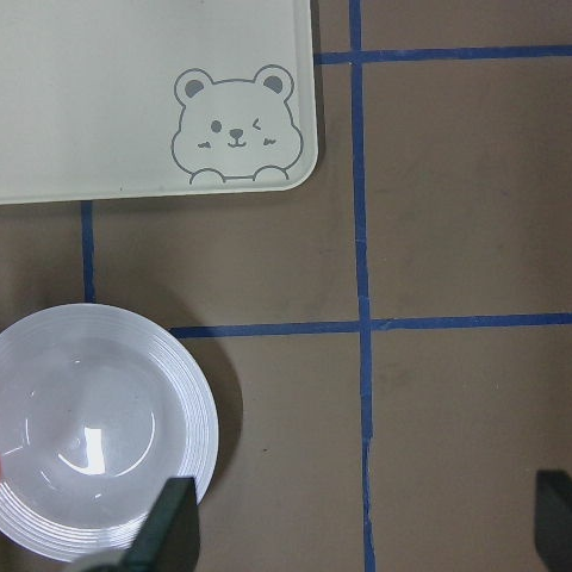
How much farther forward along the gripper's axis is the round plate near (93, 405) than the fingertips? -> 12.8 in along the approach axis.
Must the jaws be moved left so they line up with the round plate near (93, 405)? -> Yep.
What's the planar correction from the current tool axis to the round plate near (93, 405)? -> You'd move 8.5 in to the left and 3.4 in down.
